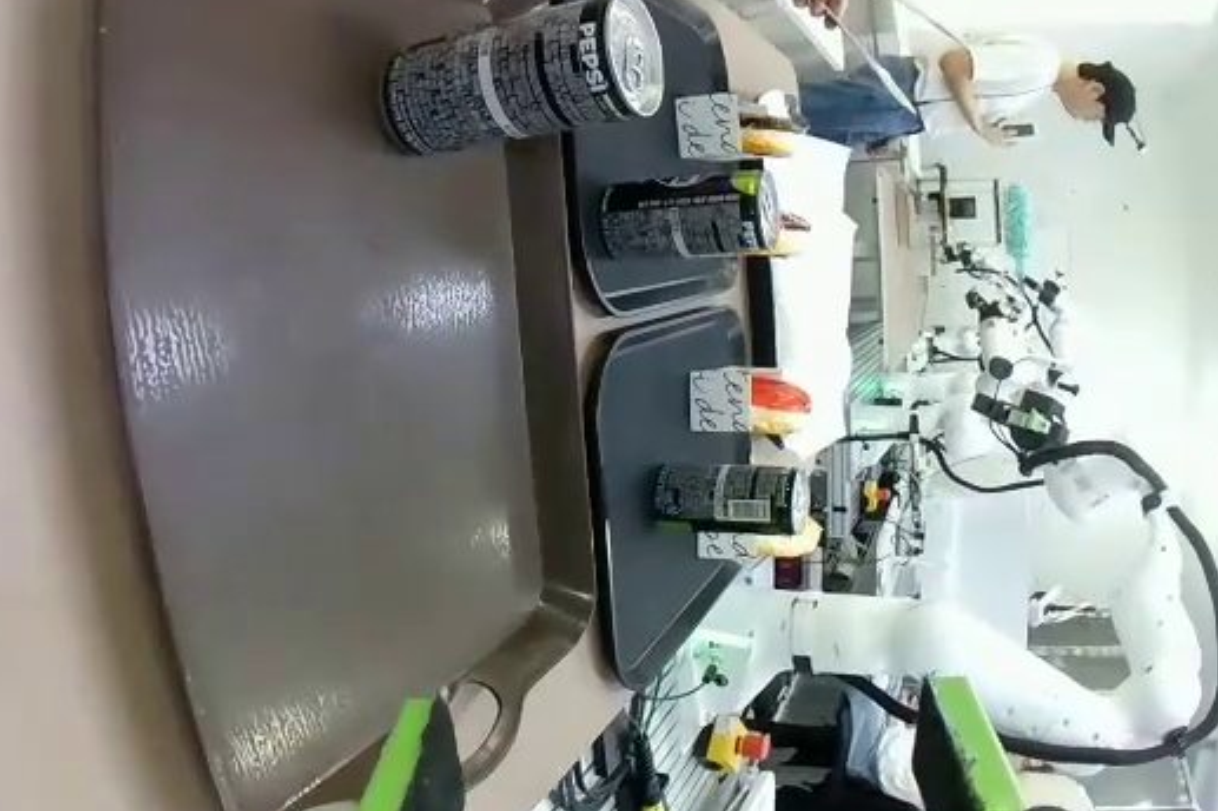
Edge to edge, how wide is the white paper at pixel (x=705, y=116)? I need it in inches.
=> 2.0 in
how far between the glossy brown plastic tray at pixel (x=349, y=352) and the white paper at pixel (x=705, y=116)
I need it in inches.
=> 17.3 in
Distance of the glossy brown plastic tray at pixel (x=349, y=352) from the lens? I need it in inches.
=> 13.2 in
